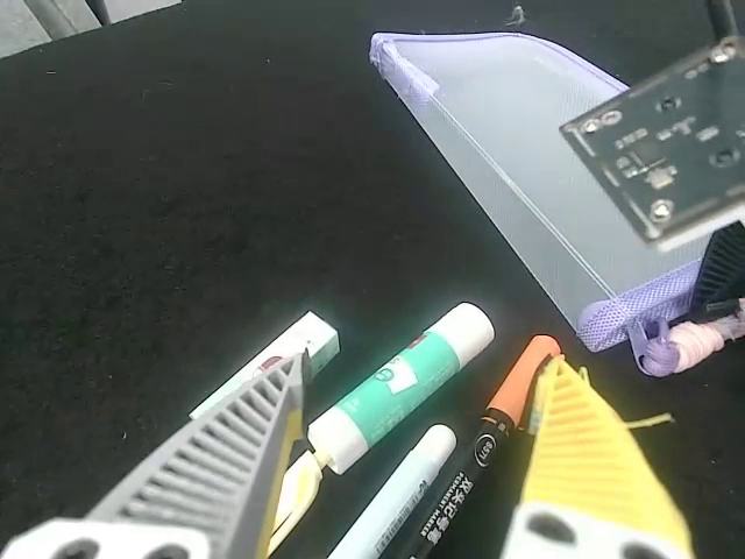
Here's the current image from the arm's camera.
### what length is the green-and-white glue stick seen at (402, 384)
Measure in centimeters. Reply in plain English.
The estimated length of the green-and-white glue stick seen at (402, 384) is 8.5 cm.

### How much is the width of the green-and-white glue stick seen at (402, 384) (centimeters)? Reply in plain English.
To fit around the green-and-white glue stick seen at (402, 384), the fingers should spread 1.9 cm.

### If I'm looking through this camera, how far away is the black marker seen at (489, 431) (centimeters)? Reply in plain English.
Relative to the camera, the black marker seen at (489, 431) sits at a depth of 19.1 cm.

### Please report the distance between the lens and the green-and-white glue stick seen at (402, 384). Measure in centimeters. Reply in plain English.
The estimated depth of the green-and-white glue stick seen at (402, 384) from the camera is 19.7 cm.

